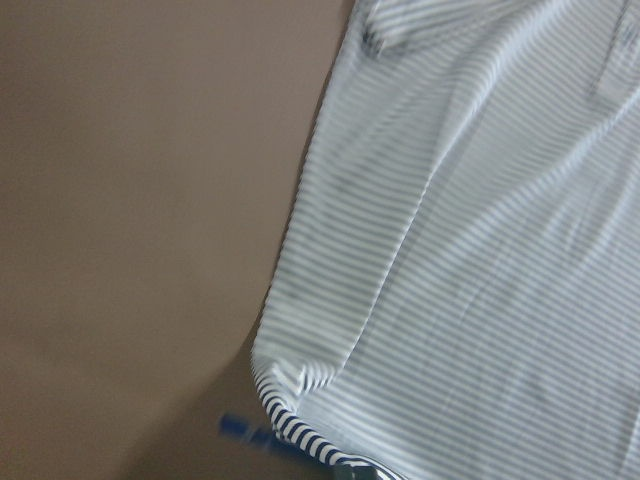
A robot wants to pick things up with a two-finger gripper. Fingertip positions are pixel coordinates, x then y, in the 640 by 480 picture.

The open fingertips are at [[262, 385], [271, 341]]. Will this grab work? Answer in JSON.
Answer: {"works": false, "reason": "misses"}

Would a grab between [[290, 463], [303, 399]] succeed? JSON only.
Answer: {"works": true}

